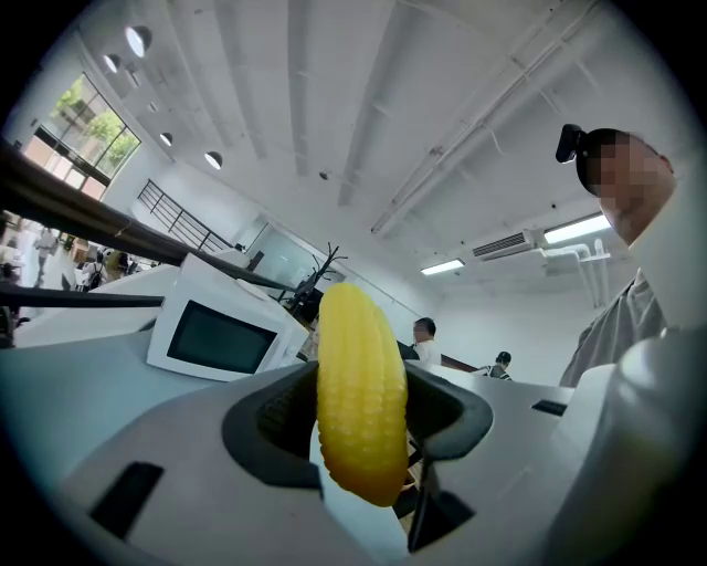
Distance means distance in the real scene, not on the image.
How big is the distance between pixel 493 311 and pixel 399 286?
7.791ft

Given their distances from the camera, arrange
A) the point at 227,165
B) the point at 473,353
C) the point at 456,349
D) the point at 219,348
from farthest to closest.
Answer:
the point at 227,165 > the point at 456,349 > the point at 473,353 > the point at 219,348

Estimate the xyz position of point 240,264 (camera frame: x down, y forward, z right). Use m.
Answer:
(-0.377, 3.267, -2.528)

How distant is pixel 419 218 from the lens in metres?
3.146

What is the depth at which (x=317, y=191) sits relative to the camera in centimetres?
427.3

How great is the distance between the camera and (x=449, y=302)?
171.30 inches

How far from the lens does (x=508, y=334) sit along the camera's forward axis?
2.320m

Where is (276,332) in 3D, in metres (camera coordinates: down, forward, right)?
(0.158, 0.485, -0.245)

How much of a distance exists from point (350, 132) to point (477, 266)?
11.214 feet

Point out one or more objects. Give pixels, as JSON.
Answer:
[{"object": "corn cob", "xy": [359, 397]}]

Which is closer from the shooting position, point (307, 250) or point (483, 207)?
point (483, 207)

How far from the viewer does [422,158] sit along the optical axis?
186.4 cm

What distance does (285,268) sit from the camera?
5256 mm

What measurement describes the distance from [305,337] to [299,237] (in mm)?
4027

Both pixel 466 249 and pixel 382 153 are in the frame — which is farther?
pixel 466 249

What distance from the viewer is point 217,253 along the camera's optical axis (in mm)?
2432

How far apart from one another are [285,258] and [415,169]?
4576mm

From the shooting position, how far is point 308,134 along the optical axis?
2647mm
